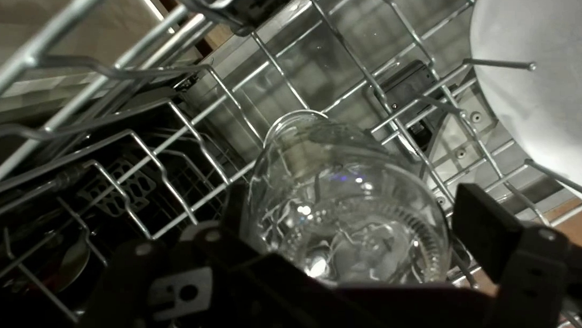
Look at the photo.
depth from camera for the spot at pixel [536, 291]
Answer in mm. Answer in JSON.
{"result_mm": 88}

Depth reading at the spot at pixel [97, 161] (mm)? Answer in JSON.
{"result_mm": 314}

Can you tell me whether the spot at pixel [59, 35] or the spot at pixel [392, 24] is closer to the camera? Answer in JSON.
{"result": "spot at pixel [59, 35]"}

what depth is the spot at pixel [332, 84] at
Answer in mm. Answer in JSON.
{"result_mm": 296}

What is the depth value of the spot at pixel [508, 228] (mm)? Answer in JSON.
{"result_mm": 127}

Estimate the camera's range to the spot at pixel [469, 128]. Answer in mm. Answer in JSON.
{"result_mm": 313}

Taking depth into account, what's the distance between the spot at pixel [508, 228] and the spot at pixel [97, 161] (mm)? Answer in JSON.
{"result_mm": 295}

